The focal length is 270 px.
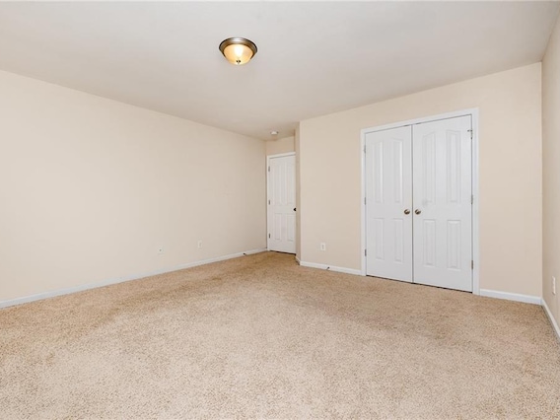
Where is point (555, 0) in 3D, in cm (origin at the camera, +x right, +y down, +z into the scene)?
(193, -147, 202)

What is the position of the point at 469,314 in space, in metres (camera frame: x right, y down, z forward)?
(1.81, 1.00, 2.72)

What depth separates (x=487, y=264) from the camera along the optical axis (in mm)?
3234

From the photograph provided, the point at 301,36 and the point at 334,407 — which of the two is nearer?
the point at 334,407

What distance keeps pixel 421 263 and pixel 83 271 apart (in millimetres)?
4368

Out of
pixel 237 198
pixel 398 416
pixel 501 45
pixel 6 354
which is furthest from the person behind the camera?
pixel 237 198

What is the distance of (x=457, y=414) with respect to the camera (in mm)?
1421

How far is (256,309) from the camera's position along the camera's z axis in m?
2.77

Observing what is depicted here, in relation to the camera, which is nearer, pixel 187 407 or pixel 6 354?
pixel 187 407

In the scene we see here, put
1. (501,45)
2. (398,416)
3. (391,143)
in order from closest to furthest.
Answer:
(398,416)
(501,45)
(391,143)

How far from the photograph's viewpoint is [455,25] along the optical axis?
2.27m

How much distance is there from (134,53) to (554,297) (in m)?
4.25

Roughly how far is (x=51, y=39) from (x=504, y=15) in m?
3.67

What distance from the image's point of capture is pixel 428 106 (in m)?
3.57

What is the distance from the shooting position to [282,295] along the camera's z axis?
3.21 m

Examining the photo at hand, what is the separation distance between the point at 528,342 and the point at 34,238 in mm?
4784

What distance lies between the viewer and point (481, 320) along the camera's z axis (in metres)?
2.56

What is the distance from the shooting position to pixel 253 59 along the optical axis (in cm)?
267

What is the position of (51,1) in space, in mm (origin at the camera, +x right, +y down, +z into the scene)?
(-1597, -1456, 1834)

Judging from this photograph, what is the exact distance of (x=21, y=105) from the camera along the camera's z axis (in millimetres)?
2888

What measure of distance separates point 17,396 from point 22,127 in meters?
2.80

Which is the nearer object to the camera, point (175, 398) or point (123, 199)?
point (175, 398)

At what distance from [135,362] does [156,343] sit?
0.25 m
